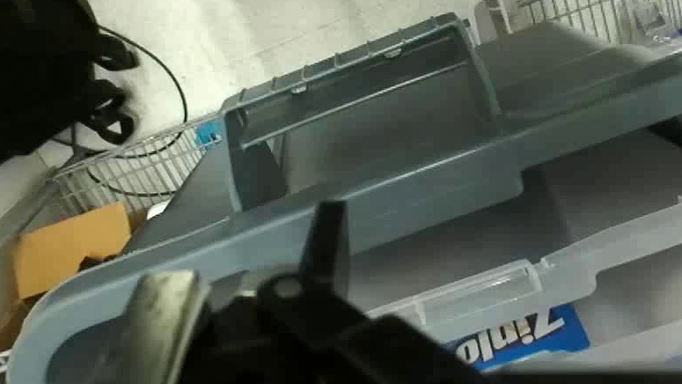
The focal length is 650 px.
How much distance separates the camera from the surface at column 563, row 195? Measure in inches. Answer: Roughly 13.3 in from the viewpoint.
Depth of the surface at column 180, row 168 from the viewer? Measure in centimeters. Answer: Roughly 137.3 cm from the viewpoint.
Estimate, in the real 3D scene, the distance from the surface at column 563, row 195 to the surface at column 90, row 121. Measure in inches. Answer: Straight line: 44.8 in.
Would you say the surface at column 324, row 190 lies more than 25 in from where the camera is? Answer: No
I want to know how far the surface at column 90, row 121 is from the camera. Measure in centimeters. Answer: Around 129.8 cm.
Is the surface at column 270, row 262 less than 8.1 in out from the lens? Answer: No
